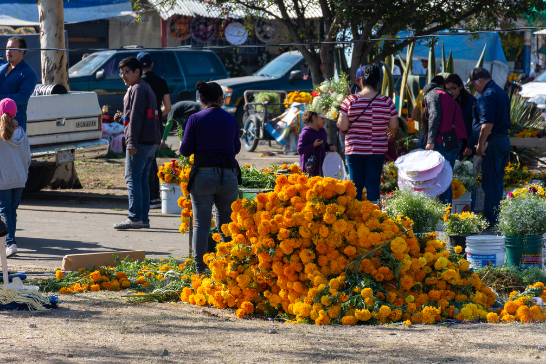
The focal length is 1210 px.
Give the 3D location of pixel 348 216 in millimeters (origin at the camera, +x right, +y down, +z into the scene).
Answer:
(548, 253, 8749)

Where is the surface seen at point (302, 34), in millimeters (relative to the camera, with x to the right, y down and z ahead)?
(491, -2434, 19954)

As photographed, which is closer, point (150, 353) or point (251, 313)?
point (150, 353)

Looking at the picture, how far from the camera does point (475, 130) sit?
1501cm

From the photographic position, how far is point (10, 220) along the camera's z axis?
1191cm

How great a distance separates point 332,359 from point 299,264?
1881 millimetres

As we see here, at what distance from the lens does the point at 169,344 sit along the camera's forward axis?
7.19 meters

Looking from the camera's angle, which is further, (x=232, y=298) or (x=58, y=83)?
(x=58, y=83)

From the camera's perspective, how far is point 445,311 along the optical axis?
833 cm

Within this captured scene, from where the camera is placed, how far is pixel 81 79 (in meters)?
28.9

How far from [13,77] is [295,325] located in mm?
7205

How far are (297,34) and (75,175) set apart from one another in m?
4.41

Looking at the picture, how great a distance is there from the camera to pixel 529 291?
29.1 feet

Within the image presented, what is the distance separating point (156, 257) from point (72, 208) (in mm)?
5970

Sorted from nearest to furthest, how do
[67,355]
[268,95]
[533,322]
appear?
[67,355] → [533,322] → [268,95]

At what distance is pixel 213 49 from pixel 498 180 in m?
29.8

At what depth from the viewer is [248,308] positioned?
8695 millimetres

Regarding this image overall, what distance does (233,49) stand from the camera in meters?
43.8

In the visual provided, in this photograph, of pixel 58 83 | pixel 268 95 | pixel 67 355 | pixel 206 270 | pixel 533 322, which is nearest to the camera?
pixel 67 355

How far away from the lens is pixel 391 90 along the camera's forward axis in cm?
2105

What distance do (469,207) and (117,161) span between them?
11.0 metres

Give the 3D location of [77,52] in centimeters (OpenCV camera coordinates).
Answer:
(-654, -432, 4048)

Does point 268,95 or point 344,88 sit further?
point 268,95
